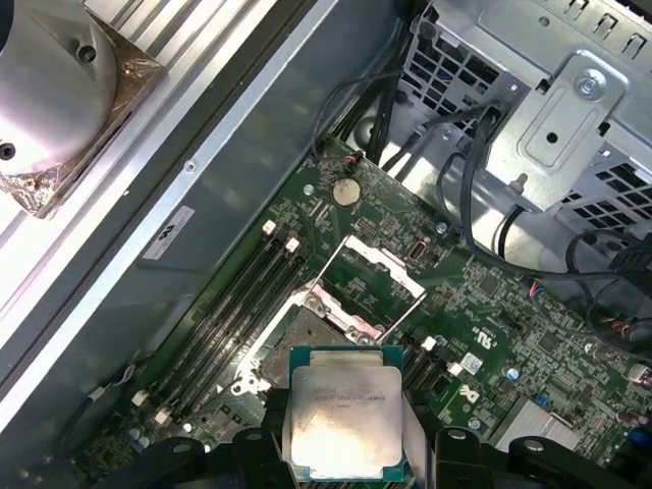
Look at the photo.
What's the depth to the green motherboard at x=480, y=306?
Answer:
approximately 290 mm
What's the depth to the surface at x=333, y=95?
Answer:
approximately 259 mm
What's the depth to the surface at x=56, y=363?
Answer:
approximately 148 mm
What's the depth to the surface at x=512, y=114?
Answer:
approximately 217 mm
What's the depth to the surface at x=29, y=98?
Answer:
approximately 263 mm
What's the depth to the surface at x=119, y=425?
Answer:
approximately 287 mm
